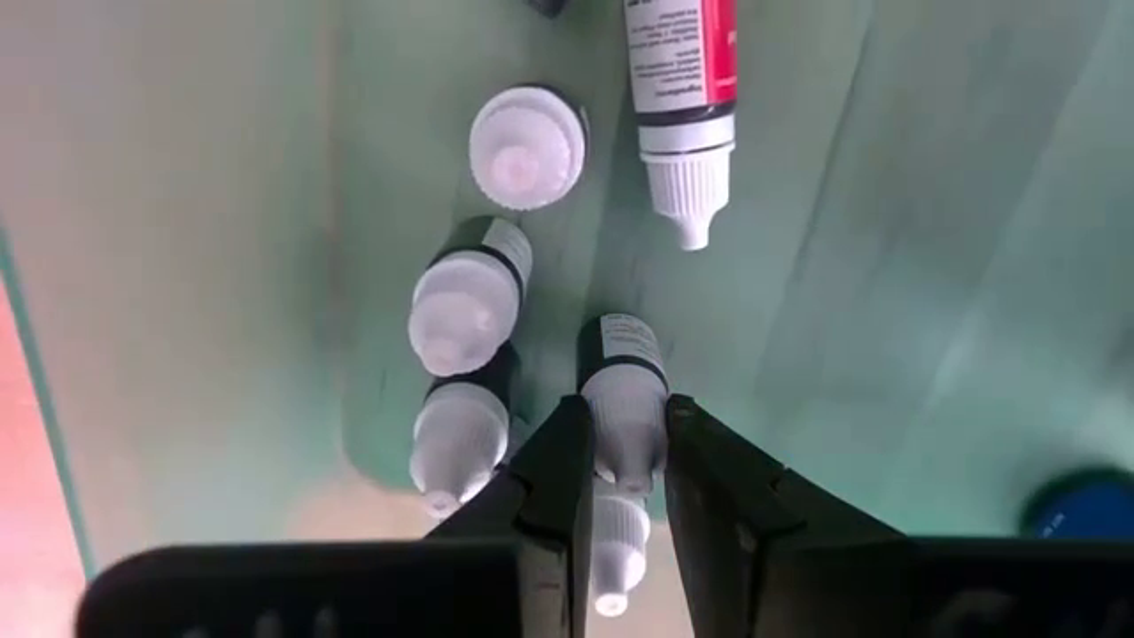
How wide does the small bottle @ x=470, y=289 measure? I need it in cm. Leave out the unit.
1.7

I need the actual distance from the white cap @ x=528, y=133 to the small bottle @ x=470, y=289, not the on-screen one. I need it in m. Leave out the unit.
0.027

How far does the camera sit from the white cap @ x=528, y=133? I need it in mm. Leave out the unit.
78

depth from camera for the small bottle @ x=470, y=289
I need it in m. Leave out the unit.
0.091

